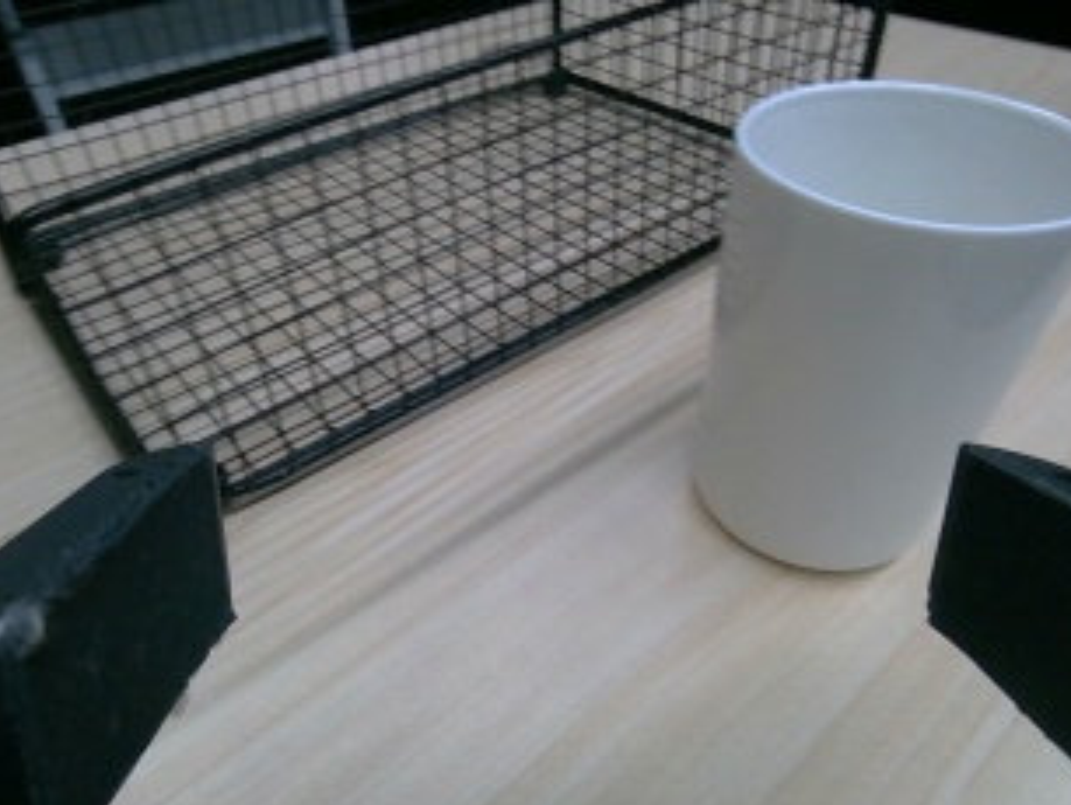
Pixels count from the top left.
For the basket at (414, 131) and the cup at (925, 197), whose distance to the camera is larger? the basket
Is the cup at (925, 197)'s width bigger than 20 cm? no
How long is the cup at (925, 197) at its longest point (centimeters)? approx. 11.6 cm
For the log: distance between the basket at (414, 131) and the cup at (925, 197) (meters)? approx. 0.294 m
